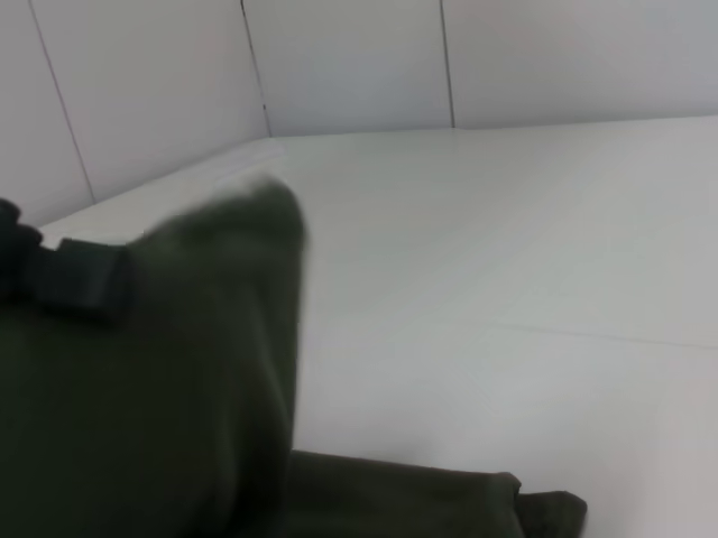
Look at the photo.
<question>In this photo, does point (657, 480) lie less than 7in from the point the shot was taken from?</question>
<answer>No.</answer>
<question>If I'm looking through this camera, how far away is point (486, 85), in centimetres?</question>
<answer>97.9cm.</answer>
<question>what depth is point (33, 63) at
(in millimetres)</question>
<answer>906mm.</answer>
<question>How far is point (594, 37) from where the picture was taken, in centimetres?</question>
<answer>87.4cm.</answer>
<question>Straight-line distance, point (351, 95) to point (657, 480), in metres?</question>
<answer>0.923m.</answer>
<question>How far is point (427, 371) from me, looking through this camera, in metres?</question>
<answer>0.401m.</answer>
